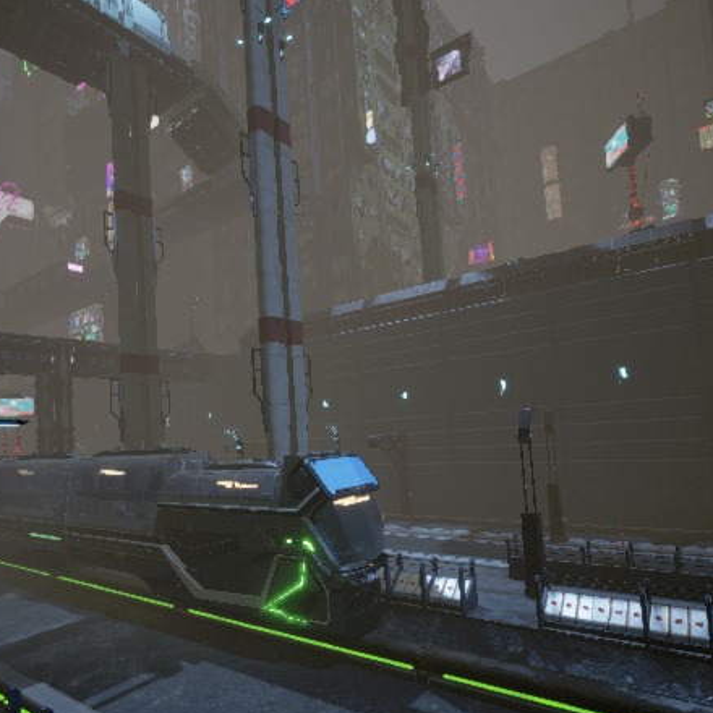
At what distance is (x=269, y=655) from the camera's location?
14.3 m

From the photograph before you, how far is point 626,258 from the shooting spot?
2706 centimetres

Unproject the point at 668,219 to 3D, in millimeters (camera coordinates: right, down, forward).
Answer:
(41569, -18014, 75837)

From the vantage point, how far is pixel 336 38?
52.4 metres

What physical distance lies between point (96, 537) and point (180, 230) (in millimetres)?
38777

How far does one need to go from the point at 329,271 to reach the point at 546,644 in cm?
4138

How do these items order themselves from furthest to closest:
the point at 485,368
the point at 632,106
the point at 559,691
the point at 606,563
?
the point at 632,106
the point at 485,368
the point at 606,563
the point at 559,691

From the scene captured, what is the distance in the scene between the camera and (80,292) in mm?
58262

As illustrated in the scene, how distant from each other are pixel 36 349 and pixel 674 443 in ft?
113

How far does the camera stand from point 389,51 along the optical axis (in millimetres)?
61210

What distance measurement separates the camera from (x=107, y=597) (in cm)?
2027

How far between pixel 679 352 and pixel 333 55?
142 ft

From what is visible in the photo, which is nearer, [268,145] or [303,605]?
[303,605]

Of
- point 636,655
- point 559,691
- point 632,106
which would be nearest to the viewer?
point 559,691

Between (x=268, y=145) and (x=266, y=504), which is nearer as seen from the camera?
(x=266, y=504)

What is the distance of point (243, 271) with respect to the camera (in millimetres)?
57269

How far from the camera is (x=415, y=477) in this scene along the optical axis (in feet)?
103

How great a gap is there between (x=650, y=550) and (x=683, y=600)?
6007mm

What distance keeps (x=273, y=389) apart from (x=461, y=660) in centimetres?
1206

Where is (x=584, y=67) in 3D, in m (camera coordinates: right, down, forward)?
(33.78, -43.21, 85.79)

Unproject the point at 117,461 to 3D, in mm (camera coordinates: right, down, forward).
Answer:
(-22858, 10010, 46825)

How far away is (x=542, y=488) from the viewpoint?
27571mm

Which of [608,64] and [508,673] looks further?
[608,64]
